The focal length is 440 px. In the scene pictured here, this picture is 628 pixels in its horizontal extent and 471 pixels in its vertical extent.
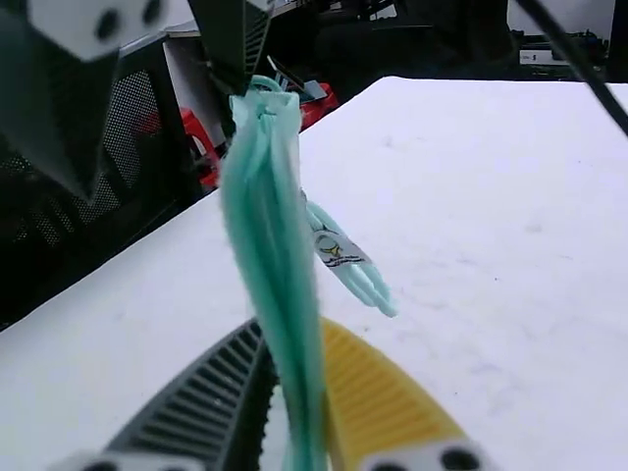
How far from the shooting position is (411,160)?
51.1 cm

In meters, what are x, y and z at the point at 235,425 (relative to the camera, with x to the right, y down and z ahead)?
(-0.016, 0.038, 0.089)

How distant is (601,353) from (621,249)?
0.105m

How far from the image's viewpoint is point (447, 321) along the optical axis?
12.43 inches

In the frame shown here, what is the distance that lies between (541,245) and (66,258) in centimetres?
59.8

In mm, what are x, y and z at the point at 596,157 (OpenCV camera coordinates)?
(275, -76, 433)

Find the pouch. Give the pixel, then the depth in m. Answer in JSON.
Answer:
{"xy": [268, 227], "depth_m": 0.112}

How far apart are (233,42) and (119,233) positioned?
1.884 feet

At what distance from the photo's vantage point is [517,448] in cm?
23.6

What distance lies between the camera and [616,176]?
0.401 metres

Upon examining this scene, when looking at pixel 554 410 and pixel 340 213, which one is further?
pixel 340 213

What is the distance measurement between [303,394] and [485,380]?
0.664ft

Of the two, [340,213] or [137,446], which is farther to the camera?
[340,213]

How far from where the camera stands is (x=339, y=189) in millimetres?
500

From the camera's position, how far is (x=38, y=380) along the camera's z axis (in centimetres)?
37.6

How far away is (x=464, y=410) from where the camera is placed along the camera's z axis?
0.856 ft

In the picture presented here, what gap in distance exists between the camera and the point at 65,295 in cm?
46.7
